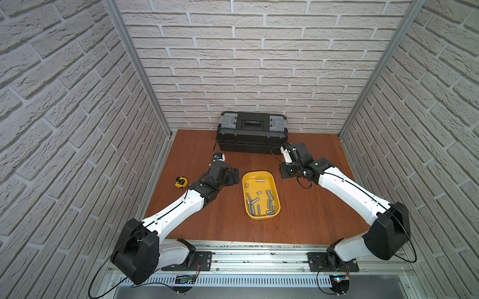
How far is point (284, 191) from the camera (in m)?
0.962
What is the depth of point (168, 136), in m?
1.268
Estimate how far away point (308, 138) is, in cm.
121.8
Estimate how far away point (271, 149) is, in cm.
70.6
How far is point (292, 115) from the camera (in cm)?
116.7
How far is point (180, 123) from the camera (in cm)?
121.6
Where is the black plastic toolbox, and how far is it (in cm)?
(240, 132), 100.5 cm
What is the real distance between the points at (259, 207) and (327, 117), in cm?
73.2
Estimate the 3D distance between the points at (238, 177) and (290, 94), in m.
0.597
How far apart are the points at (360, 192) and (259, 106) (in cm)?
76.7
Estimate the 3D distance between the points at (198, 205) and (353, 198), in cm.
44.5
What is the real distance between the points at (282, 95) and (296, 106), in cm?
12.3
